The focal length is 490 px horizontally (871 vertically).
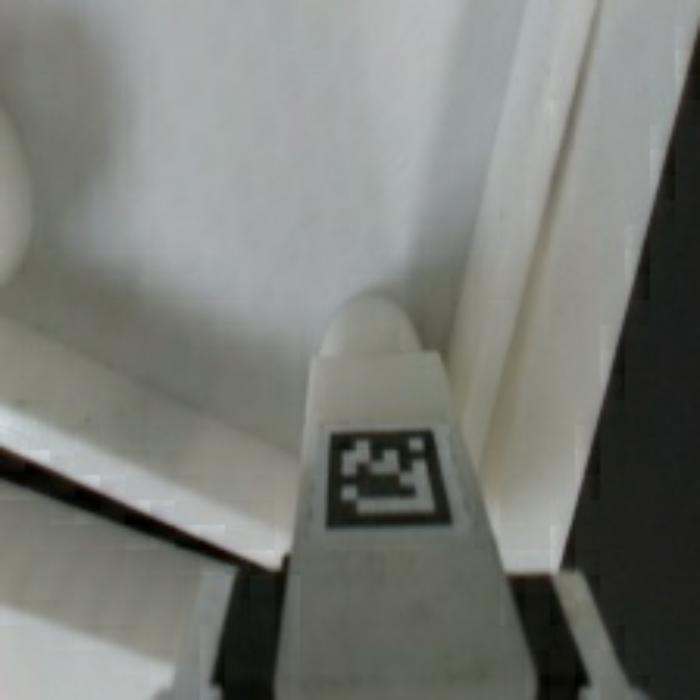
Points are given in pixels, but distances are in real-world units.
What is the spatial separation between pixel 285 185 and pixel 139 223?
4.1 centimetres

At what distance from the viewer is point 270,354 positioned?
145 mm

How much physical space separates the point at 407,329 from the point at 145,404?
3.03 inches

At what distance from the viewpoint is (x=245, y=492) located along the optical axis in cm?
13.9

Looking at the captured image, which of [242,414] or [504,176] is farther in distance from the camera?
[242,414]

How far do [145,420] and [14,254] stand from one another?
4.3 centimetres

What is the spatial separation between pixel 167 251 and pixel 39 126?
3.7 cm

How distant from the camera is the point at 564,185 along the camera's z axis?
0.113 m

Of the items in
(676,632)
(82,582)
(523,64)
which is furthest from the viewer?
(676,632)

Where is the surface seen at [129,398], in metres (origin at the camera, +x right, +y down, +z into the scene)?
(-0.065, 0.009, 0.143)

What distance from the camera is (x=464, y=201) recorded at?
0.450 feet

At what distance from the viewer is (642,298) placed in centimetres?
14.6

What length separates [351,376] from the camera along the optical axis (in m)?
0.101

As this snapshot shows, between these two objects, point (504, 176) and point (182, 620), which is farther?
point (182, 620)

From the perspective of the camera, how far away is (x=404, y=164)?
135 millimetres

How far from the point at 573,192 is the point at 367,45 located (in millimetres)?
55

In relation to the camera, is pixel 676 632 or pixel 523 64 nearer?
pixel 523 64

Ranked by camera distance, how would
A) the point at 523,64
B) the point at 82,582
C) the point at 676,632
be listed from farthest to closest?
the point at 676,632 → the point at 82,582 → the point at 523,64

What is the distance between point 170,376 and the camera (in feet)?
0.480

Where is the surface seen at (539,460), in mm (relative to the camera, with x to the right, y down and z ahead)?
(46, 17, 125)

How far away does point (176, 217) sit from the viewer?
137 mm

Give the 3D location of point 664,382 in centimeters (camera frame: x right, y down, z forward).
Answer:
(9.4, 0.7, 15.1)

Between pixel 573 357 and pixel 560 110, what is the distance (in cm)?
3.3
